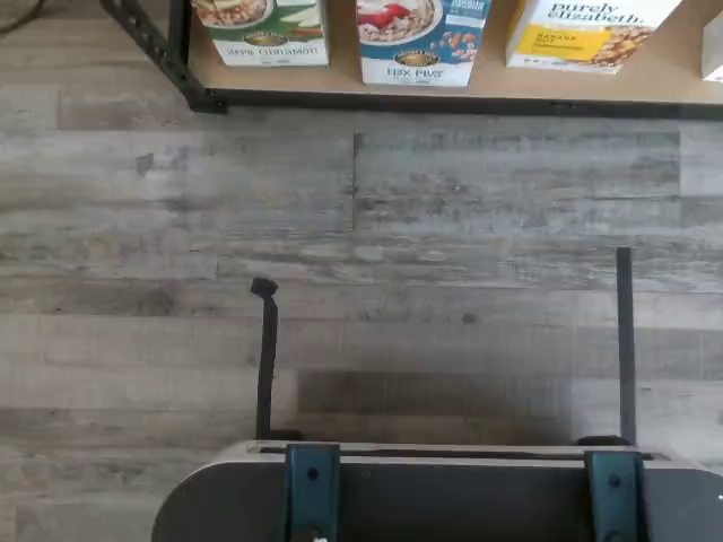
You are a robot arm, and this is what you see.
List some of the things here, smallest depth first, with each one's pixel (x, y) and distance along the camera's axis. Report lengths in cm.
1. blue cereal box: [402, 42], 71.2 cm
2. white yellow granola box: [582, 36], 71.9 cm
3. white yellow granola box: [244, 33], 73.3 cm
4. wooden shelf: [667, 70], 82.5 cm

